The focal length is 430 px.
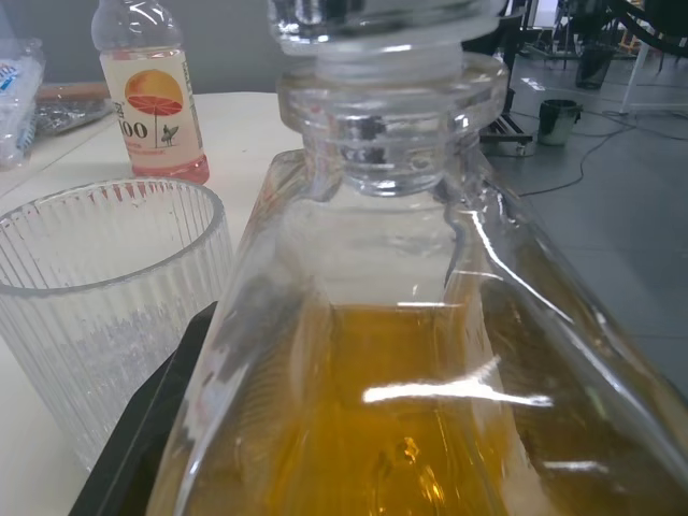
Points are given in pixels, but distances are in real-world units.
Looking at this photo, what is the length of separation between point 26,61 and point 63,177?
0.131 meters

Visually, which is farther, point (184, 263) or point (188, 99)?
point (188, 99)

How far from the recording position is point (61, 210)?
0.454 ft

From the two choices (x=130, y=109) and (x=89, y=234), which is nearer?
(x=89, y=234)

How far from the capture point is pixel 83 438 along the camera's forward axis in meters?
0.132

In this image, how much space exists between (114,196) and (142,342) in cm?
6.2

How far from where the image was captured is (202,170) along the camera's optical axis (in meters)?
0.341

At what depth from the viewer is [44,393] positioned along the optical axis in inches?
4.90

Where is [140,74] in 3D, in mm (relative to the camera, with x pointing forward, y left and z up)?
(304, 148, 130)

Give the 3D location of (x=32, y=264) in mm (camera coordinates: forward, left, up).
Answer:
(129, 96, -3)

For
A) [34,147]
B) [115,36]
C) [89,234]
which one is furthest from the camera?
[34,147]

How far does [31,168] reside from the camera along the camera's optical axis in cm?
40.1

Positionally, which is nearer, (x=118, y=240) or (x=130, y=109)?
(x=118, y=240)

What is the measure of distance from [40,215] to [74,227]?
0.010m

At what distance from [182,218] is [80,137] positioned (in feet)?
1.352

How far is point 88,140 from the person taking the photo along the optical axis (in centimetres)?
46.6

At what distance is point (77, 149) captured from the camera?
0.445m

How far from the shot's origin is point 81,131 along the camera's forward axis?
48.1 centimetres

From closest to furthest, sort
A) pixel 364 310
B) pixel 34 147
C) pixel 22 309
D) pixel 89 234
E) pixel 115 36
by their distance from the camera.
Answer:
pixel 364 310
pixel 22 309
pixel 89 234
pixel 115 36
pixel 34 147

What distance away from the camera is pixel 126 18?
11.55 inches

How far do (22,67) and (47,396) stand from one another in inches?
16.74

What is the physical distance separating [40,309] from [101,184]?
0.194 feet

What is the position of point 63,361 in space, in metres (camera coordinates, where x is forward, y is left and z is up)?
(0.112, 0.075, -0.028)
